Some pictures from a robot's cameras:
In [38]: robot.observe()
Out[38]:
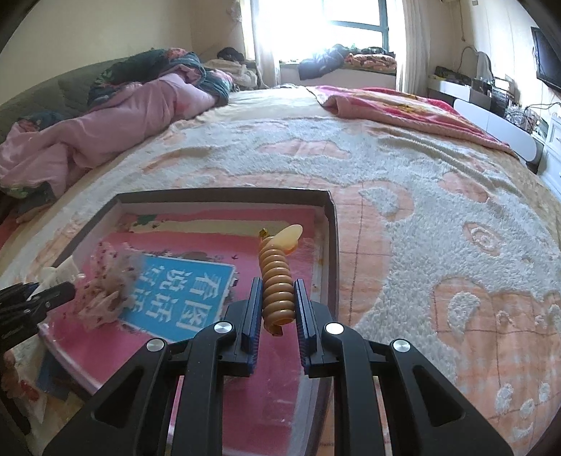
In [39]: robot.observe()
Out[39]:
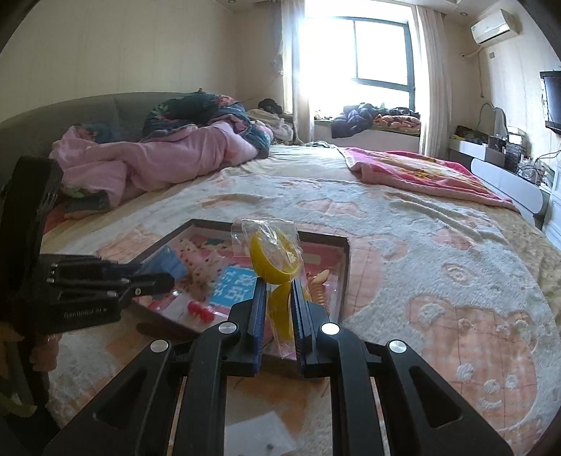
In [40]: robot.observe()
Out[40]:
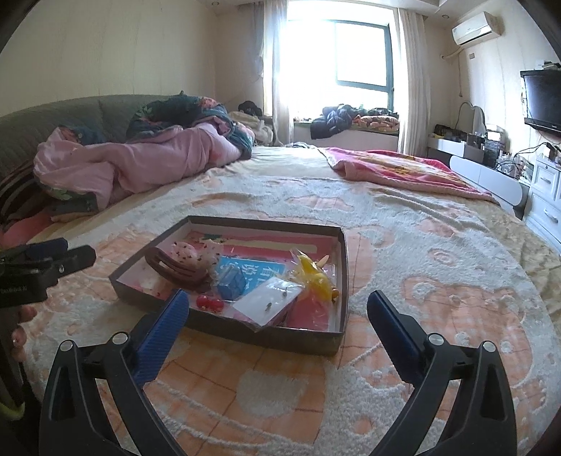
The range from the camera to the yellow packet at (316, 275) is 24.4 centimeters.
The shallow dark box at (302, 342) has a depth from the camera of 18.1 centimeters.
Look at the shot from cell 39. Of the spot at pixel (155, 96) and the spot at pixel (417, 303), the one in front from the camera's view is the spot at pixel (417, 303).
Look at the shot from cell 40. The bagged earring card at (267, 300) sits 19.8 centimeters from the camera.
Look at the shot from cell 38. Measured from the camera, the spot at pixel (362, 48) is 189.6 centimeters away.
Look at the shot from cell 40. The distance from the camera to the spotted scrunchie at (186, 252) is 29.6 centimeters.
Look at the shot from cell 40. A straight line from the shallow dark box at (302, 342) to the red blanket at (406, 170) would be 98.6 centimeters long.
